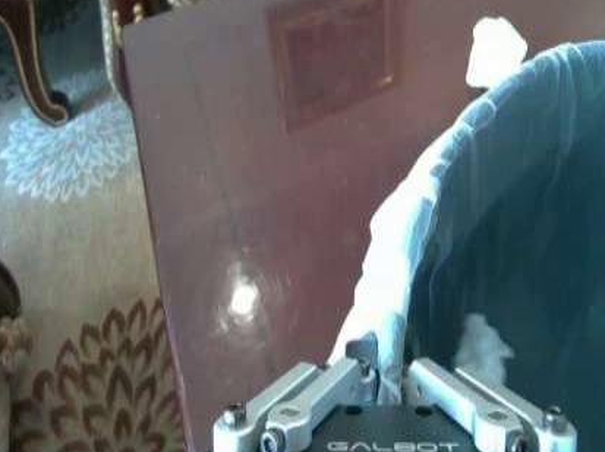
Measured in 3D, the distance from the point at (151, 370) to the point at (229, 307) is 2.0ft.
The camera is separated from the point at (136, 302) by 4.0ft.
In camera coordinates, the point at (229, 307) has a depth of 1.9ft.
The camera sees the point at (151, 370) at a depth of 3.7ft.
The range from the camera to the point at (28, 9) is 4.3ft.
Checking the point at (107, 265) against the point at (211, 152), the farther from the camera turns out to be the point at (107, 265).
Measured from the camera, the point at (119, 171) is 4.7ft away.
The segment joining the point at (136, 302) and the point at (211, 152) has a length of 2.0ft.
